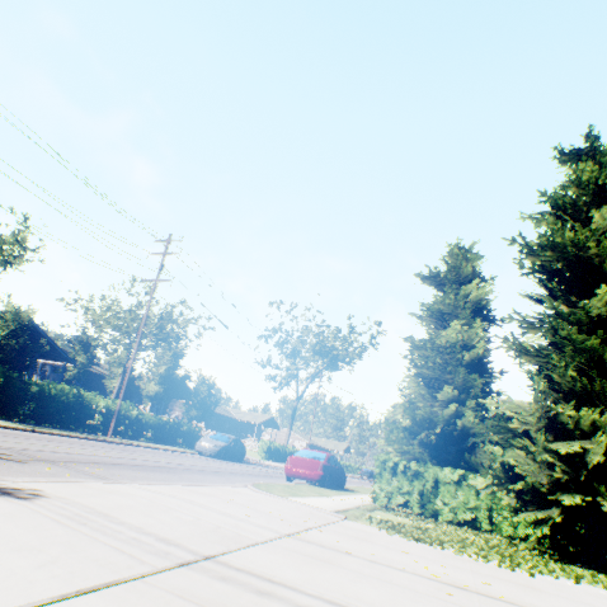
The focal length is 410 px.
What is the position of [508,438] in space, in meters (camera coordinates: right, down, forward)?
(5.70, 3.88, 11.71)

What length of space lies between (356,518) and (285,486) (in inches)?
169

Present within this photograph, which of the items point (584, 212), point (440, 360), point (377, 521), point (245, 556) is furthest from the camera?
point (440, 360)

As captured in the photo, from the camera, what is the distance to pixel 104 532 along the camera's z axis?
12.1ft

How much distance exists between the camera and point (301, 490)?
1306 cm

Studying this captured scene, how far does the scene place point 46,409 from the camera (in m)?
18.3

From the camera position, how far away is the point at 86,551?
3101 millimetres

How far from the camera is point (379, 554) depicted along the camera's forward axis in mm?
5954

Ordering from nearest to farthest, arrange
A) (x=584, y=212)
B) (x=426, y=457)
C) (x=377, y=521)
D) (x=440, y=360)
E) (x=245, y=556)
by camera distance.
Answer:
(x=245, y=556) < (x=377, y=521) < (x=584, y=212) < (x=426, y=457) < (x=440, y=360)

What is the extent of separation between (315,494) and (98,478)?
777 centimetres

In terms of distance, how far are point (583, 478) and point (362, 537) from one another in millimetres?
5784

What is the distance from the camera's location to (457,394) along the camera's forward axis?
17558 mm

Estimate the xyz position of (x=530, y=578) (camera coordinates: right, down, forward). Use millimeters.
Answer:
(3781, 4664, 6828)

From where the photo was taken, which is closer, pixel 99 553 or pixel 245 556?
pixel 99 553

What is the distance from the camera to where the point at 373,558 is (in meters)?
5.60

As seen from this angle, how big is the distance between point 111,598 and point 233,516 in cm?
398

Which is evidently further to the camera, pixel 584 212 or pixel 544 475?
pixel 584 212

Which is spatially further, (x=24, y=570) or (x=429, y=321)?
(x=429, y=321)

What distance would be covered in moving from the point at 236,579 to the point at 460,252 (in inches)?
748

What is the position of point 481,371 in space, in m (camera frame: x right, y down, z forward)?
(7.45, 3.01, 17.79)

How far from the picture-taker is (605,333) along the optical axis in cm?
1124

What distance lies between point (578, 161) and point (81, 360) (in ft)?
139

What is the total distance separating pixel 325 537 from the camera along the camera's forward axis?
631 centimetres
